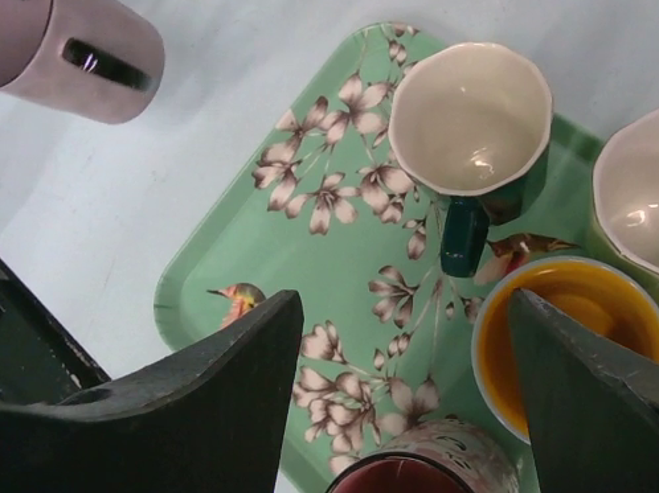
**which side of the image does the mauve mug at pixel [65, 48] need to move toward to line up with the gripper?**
Right.

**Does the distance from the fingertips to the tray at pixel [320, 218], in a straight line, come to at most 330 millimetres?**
Yes.

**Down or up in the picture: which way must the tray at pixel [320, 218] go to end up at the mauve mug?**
Up.

